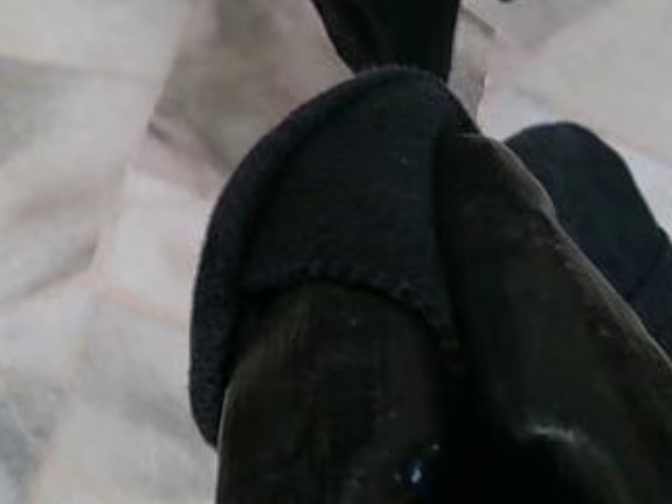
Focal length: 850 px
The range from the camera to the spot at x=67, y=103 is 824 mm.
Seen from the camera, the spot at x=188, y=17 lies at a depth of 857 mm.
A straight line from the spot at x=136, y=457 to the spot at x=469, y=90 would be 445 mm long.
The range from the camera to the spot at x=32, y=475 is 689 mm.
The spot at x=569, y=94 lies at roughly 803 mm from the camera.
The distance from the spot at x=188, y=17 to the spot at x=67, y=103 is 152 mm.
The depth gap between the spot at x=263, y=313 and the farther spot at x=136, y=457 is 623 mm.
